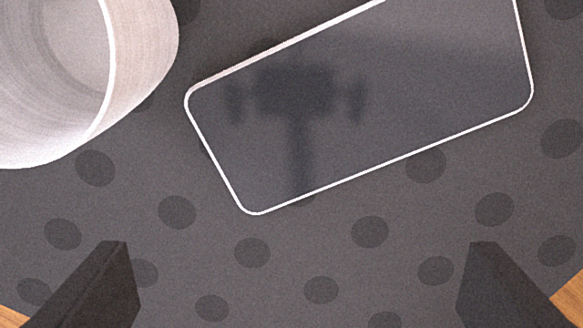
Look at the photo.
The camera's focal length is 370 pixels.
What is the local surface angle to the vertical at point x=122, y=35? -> 0°
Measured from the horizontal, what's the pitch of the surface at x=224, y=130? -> 0°
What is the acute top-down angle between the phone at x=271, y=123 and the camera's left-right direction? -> 24°
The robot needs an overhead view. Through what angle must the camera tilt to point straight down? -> 21°
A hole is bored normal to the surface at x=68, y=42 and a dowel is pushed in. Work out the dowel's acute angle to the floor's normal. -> 0°
